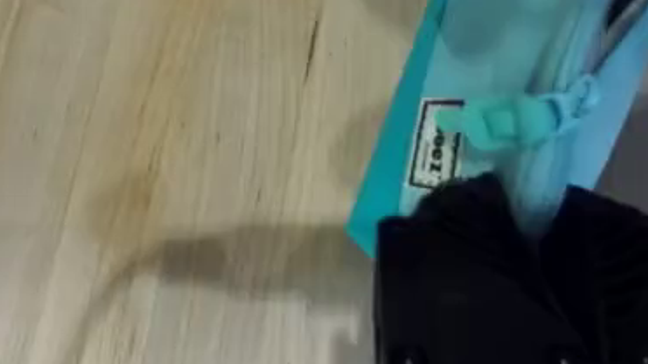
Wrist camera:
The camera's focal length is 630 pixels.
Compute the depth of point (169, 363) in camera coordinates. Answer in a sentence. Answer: Looking through the camera, point (169, 363) is about 10.3 in away.
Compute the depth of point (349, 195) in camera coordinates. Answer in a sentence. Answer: Looking through the camera, point (349, 195) is about 10.6 in away.
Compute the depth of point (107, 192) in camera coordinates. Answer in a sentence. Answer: Looking through the camera, point (107, 192) is about 11.0 in away.
